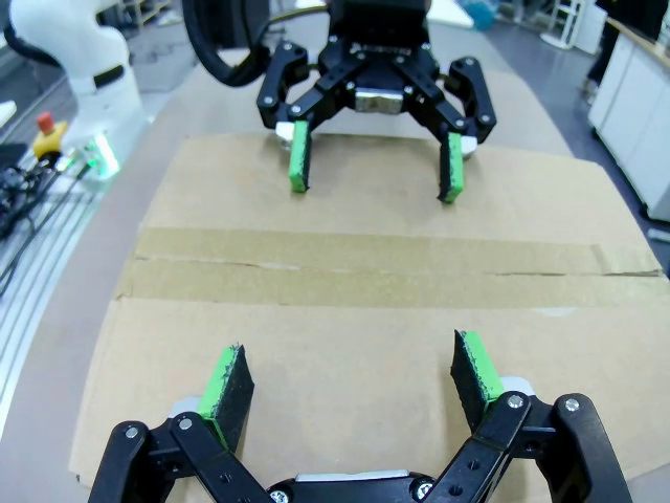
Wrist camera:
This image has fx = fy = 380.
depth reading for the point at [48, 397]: 23 cm.
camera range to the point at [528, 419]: 9 cm.
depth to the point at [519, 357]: 16 cm.
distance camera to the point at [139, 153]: 42 cm.
